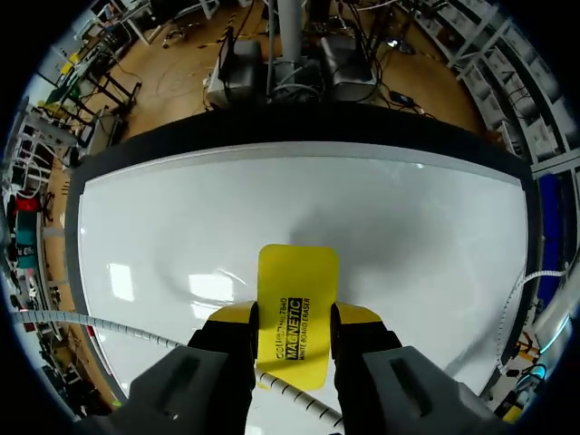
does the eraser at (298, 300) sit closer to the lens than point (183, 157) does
Yep
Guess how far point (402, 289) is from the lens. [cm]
16.1cm
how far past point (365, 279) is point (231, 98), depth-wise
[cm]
55.8cm
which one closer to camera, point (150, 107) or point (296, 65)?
Point (296, 65)
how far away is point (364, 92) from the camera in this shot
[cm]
70.6cm
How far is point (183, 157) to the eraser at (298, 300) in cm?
18.5cm
